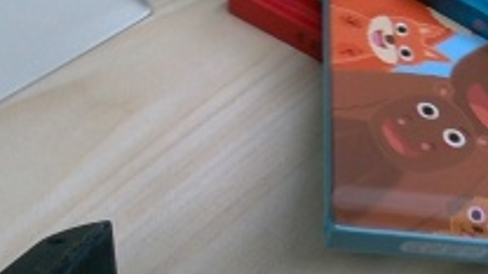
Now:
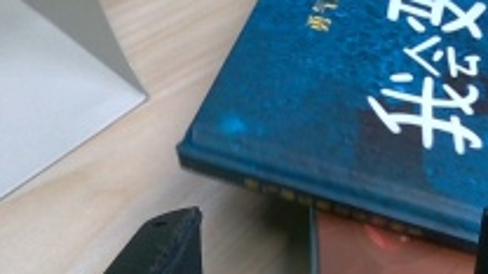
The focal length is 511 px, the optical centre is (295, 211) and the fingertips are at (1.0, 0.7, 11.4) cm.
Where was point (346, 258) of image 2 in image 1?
[362, 164]
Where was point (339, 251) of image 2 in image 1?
[355, 155]
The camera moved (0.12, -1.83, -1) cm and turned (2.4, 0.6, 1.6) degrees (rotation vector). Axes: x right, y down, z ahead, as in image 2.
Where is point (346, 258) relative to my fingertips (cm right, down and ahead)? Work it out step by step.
In image 1: (362, 164)
Lens distortion: small
Without the rotation = (362, 164) rotated by (-2.4, -0.6, -1.6) degrees = (355, 184)
Shift in y = 184 − 258 = -74 px
Pixels from centre = 184 − 211 = -27 px
Depth = (focal length × move down − pixels from centre × move ahead) / shift = (511 × (-1.83) − (-27) × (-1)) / (-74) = (-935.13 − 27) / (-74) = -962.13 / (-74) = 13.0 cm
Right of the camera = (x − centre x) × depth / focal length = (346 − 295) × 13.0 / 511 = 1.3 cm
Down from the camera = (y − centre y) × depth / focal length = (258 − 211) × 13.0 / 511 = 1.2 cm
Offset = (right, down, depth) − fingertips = (1.3, 1.2, 13.0) − (1.0, 0.7, 11.4) = (0.3, 0.5, 1.6) cm
Between the fingers? maybe
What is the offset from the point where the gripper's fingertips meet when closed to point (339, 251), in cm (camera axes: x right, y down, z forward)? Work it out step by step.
In image 1: (355, 155)
Lens distortion: small
Without the rotation = (355, 155) rotated by (-2.4, -0.6, -1.6) degrees = (348, 175)
Shift in y = 175 − 251 = -76 px
Pixels from centre = 175 − 211 = -36 px
Depth = (focal length × move down − pixels from centre × move ahead) / shift = (511 × (-1.83) − (-36) × (-1)) / (-76) = (-935.13 − 36) / (-76) = -971.13 / (-76) = 12.8 cm
Right of the camera = (x − centre x) × depth / focal length = (339 − 295) × 12.8 / 511 = 1.1 cm
Down from the camera = (y − centre y) × depth / focal length = (251 − 211) × 12.8 / 511 = 1.0 cm
Offset = (right, down, depth) − fingertips = (1.1, 1.0, 12.8) − (1.0, 0.7, 11.4) = (0.1, 0.3, 1.4) cm
Between the fingers? maybe
